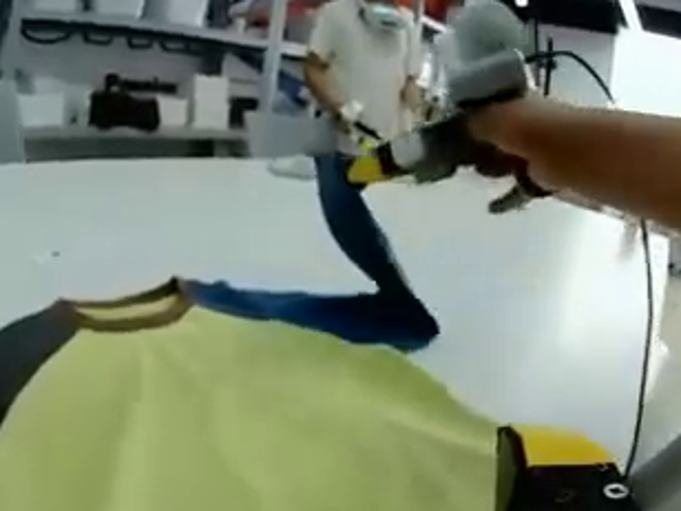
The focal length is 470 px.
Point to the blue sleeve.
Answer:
(363, 251)

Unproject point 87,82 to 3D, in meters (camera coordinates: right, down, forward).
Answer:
(-1.450, -1.014, 2.321)

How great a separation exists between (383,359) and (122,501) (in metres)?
0.252

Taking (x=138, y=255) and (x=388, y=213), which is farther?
(x=388, y=213)

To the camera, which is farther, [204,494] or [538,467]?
[204,494]

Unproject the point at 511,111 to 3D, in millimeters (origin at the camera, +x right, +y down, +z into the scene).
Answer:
(128, -100, 316)

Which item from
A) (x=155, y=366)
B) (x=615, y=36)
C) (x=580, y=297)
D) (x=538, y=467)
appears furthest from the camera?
(x=615, y=36)

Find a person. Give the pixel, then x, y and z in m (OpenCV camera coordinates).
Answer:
[368, 63], at (0.128, -0.734, 1.711)

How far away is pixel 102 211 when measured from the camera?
2.217 ft

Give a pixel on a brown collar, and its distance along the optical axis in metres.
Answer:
(129, 304), 0.414 metres

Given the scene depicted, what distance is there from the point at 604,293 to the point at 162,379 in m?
0.732

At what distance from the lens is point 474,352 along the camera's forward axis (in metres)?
0.469

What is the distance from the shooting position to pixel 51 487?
0.655 ft

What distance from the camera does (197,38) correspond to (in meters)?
2.696

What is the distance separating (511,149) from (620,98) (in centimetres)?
580.2

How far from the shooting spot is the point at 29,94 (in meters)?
1.673

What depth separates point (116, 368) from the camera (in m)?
0.319

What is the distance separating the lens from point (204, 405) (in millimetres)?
306

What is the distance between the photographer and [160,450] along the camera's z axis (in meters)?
0.256

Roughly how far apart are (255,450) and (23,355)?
194mm
